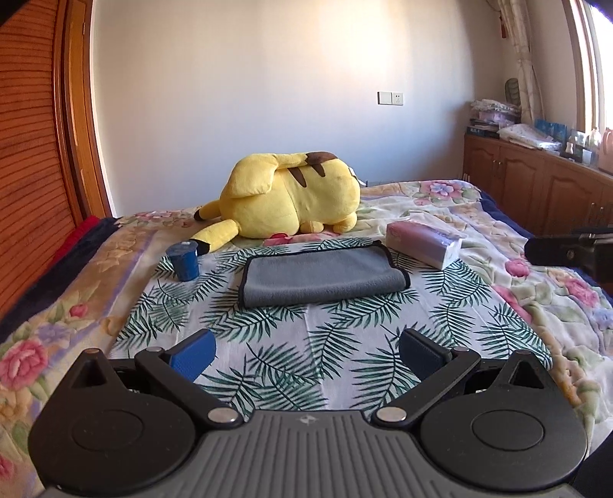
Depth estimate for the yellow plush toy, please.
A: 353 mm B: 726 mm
B: 726 mm
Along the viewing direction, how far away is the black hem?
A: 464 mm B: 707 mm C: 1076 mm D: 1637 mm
A: 464 mm
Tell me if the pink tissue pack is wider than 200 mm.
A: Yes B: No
B: No
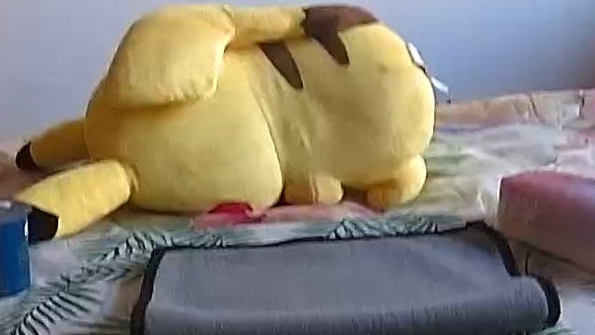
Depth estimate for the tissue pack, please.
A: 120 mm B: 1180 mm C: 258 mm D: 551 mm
D: 551 mm
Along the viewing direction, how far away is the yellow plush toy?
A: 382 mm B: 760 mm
B: 760 mm
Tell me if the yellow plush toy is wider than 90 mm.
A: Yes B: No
A: Yes
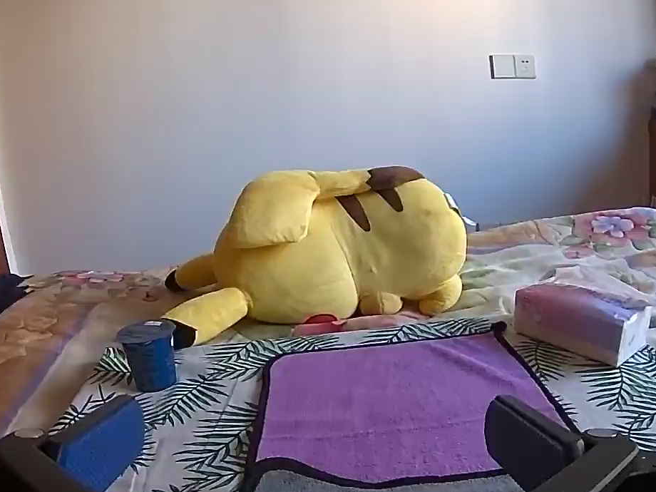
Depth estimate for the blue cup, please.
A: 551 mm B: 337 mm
A: 551 mm
